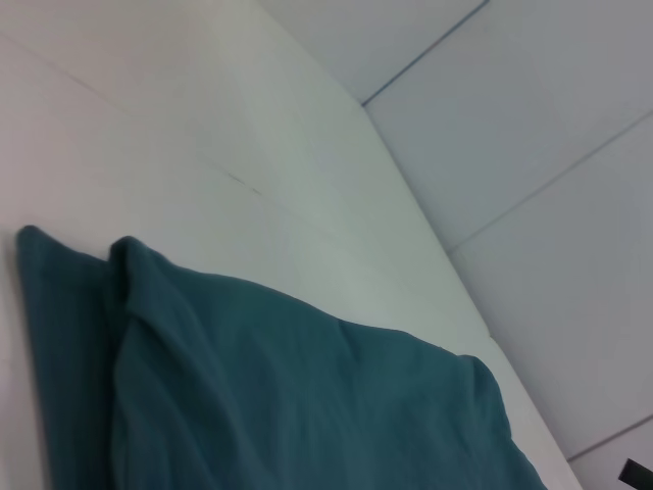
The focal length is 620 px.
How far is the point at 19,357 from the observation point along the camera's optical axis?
0.238 metres

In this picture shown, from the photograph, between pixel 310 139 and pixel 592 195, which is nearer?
pixel 310 139

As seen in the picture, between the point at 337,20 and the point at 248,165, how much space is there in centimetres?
65.5

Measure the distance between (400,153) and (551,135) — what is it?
27.9cm

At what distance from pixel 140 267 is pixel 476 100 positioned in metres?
0.979

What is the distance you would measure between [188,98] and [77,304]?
12.12 inches

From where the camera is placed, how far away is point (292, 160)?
2.210ft

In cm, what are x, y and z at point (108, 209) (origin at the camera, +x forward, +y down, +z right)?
(34.3, -2.2, -11.6)

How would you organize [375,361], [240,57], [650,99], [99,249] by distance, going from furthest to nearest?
[650,99] → [240,57] → [375,361] → [99,249]

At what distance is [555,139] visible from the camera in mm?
1041

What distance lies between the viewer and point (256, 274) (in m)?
0.441

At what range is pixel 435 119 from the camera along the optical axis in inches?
46.55

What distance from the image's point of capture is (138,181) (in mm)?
388

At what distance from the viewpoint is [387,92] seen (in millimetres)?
1257

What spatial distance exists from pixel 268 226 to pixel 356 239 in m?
0.198

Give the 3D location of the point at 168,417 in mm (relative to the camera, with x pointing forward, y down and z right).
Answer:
(251, 67, -61)

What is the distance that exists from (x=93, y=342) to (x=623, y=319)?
82.9cm

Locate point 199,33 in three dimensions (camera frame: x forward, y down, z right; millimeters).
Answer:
(680, -235, -130)

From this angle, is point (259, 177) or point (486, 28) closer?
point (259, 177)

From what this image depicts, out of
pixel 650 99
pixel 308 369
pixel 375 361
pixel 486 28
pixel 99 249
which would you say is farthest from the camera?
pixel 486 28

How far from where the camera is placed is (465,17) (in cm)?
120.1

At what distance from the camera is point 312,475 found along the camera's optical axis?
1.060 ft

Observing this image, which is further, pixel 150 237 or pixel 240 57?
pixel 240 57
